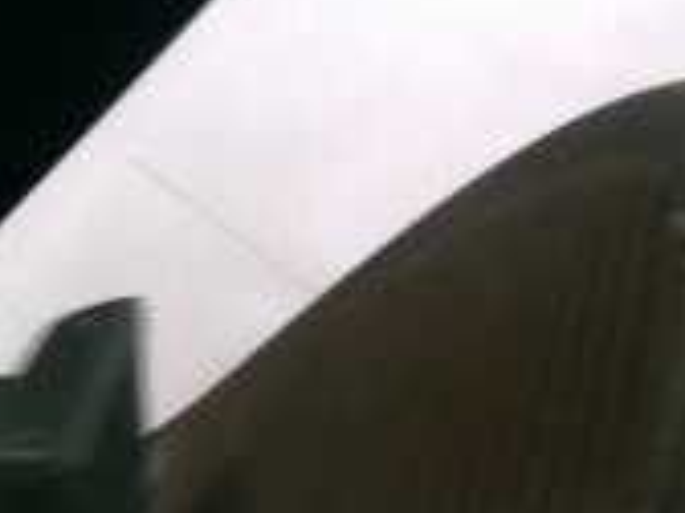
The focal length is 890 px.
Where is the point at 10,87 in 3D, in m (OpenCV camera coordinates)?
(-0.409, -0.207, 1.076)

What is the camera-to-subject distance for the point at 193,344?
34.9 centimetres

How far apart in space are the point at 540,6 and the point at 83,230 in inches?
9.14

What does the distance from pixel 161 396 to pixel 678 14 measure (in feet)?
0.772

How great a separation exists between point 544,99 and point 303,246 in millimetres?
105

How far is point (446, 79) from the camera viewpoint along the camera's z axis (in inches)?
14.48

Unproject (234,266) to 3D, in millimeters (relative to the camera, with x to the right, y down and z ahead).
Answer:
(-45, 5, 364)

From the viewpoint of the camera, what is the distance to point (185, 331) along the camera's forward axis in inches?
14.00

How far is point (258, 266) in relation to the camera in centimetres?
35.8

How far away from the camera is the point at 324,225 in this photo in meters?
0.353

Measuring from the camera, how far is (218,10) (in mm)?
487

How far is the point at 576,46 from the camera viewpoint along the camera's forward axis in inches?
13.49

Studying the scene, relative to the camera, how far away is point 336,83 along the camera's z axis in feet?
1.316

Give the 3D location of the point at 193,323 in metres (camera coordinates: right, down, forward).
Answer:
(-0.061, 0.028, 0.356)

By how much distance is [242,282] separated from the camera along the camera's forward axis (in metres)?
0.357
